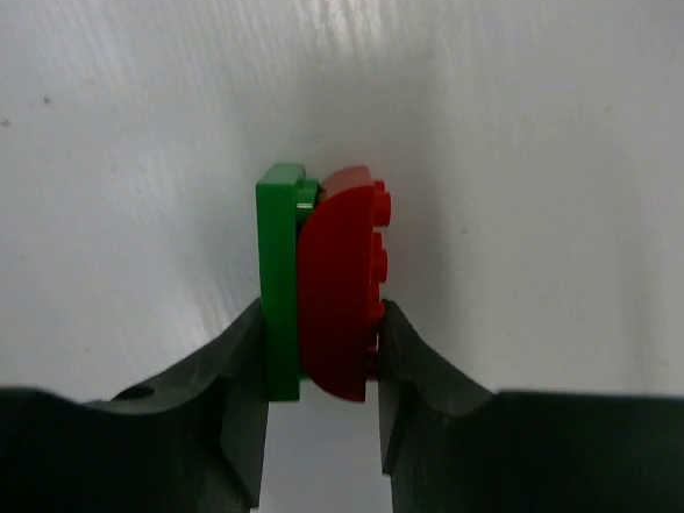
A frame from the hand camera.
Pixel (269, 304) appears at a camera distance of 12.0 centimetres.
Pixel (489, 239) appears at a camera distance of 14.3 centimetres.
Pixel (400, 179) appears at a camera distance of 13.7 centimetres.
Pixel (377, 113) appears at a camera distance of 13.0 centimetres.
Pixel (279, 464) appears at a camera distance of 17.4 centimetres.
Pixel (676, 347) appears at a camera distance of 15.6 centimetres.
